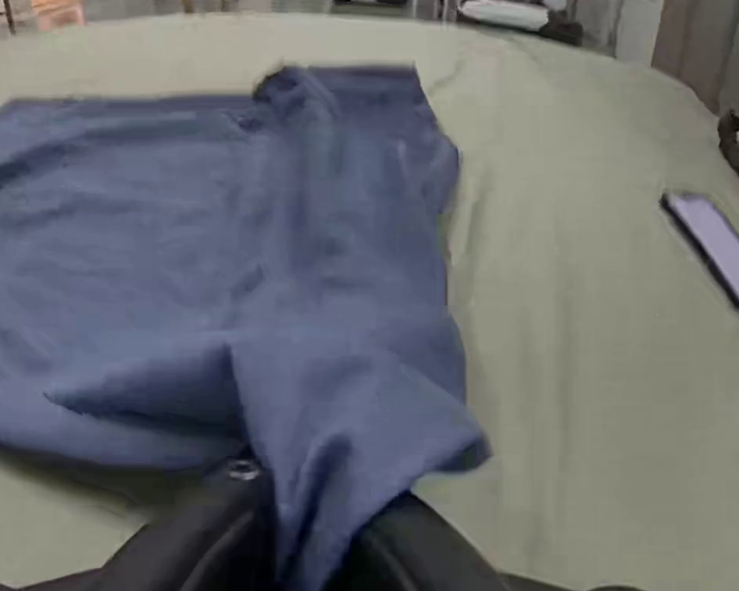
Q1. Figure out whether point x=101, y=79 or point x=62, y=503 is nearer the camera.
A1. point x=62, y=503

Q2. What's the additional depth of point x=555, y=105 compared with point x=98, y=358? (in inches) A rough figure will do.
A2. 14 inches

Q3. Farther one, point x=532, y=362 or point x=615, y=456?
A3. point x=532, y=362

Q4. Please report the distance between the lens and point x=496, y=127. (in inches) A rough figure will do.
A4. 19 inches

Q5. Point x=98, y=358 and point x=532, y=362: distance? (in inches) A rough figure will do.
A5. 10 inches

